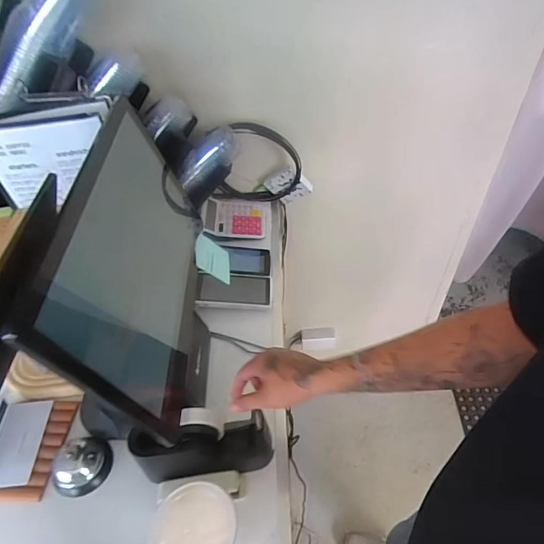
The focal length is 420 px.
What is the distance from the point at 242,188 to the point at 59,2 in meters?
0.513

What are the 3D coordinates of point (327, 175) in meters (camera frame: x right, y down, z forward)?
(0.152, -0.258, 1.095)

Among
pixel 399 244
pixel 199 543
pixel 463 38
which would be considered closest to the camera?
pixel 199 543

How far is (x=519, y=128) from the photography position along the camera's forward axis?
101.6 centimetres

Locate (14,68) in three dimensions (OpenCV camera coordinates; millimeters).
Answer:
(-413, -329, 700)

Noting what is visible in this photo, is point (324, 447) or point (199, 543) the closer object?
point (199, 543)

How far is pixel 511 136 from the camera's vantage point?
1.026m

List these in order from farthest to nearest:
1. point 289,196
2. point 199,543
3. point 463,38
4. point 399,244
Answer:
point 399,244 → point 289,196 → point 463,38 → point 199,543

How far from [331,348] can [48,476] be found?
1.039 metres

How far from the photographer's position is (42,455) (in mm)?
646

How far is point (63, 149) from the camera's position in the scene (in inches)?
27.75

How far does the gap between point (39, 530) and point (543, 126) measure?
1.365 m

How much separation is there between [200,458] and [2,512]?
29.4cm

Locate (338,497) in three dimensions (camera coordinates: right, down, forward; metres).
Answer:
(0.215, 0.722, 1.326)

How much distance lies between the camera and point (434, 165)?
3.492ft

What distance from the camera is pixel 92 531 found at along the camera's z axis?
23.15 inches

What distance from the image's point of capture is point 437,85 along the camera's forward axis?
0.848 meters

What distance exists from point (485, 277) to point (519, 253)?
0.235m

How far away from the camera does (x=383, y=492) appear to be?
1.327 metres

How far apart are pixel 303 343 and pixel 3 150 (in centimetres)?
107.4

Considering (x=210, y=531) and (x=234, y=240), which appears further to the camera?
(x=234, y=240)

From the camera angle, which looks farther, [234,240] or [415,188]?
[415,188]

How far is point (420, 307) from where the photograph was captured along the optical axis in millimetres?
1439
